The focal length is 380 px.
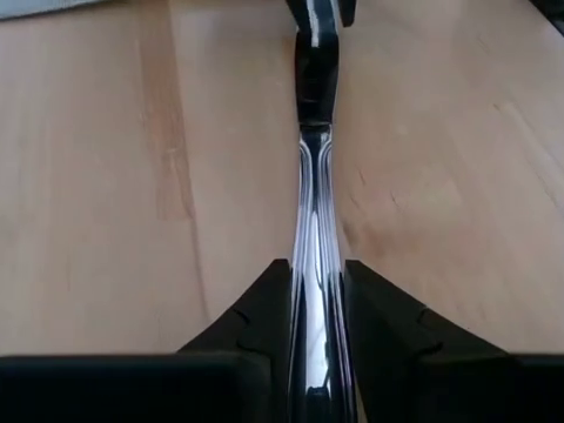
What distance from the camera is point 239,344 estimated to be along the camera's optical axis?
0.06m

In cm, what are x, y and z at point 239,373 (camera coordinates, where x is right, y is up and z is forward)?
(-0.4, -1.5, 3.5)

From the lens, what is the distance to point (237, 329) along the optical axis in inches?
2.60

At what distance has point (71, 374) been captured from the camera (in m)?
0.04

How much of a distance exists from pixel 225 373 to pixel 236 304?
0.04 meters

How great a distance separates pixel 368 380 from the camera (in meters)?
0.08

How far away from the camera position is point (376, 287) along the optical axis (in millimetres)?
86

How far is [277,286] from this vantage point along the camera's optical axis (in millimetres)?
87

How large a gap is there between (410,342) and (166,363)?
4.2 centimetres

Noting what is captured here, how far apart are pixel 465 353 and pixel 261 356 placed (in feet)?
0.10

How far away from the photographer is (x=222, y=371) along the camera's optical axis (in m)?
0.04

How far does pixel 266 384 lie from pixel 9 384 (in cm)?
2.9

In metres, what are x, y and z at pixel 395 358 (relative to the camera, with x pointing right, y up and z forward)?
(0.019, -0.025, 0.065)

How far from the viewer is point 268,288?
0.279 feet
